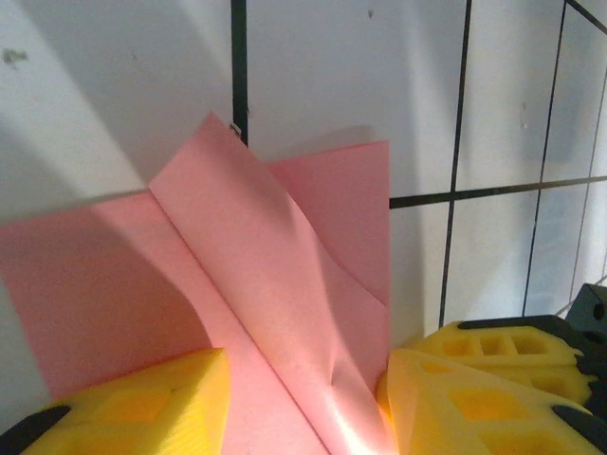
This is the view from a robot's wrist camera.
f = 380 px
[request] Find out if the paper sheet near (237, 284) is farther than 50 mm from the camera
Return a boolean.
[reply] true
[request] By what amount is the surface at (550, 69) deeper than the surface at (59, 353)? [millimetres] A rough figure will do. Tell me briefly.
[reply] 129 mm behind.
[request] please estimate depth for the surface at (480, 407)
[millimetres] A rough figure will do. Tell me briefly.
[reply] Maybe 73 mm.
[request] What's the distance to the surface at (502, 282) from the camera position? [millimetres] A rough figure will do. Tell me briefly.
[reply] Close to 203 mm.
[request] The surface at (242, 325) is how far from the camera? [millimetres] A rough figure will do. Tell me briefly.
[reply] Roughly 96 mm from the viewpoint.
